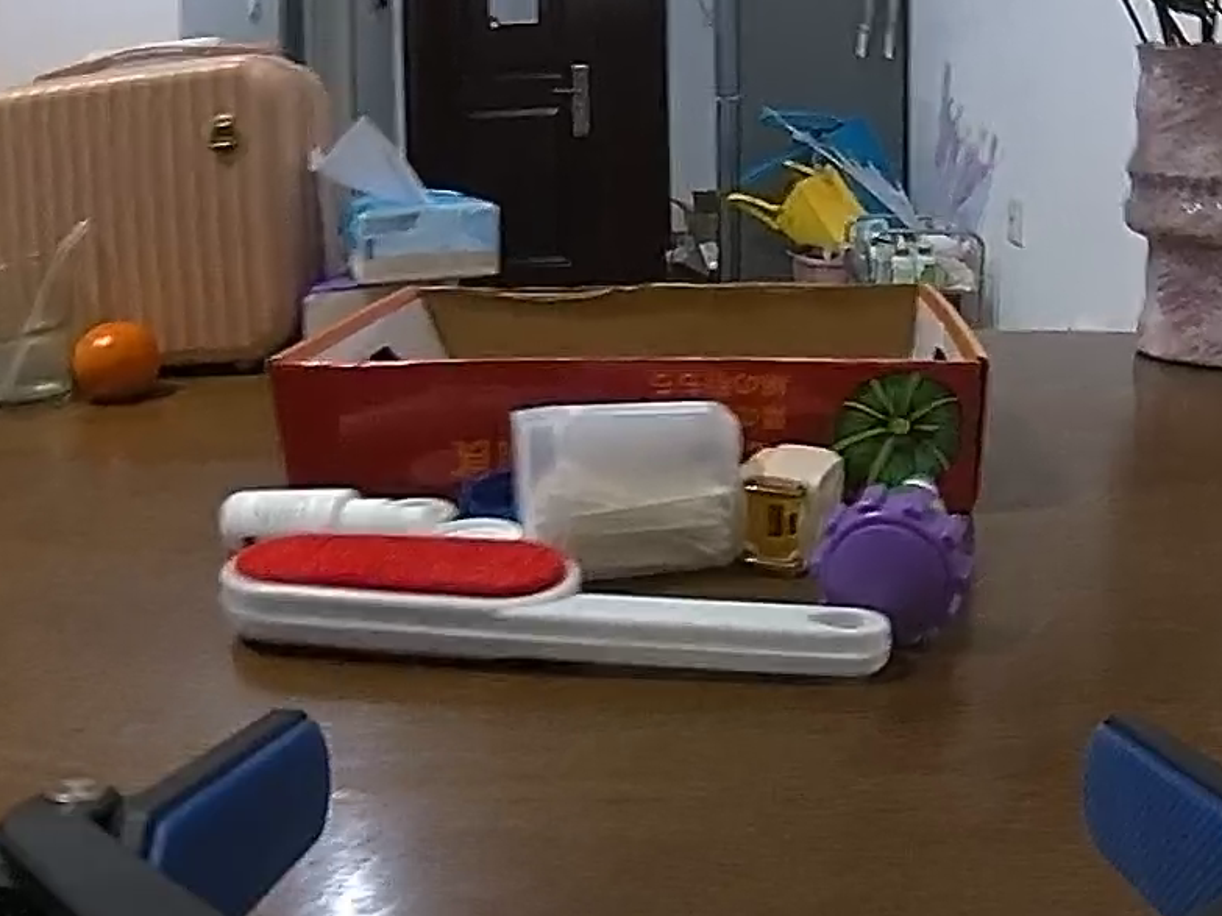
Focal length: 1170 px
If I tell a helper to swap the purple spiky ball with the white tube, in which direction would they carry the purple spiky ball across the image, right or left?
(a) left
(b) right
a
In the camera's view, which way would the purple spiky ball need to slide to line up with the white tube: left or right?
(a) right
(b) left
b
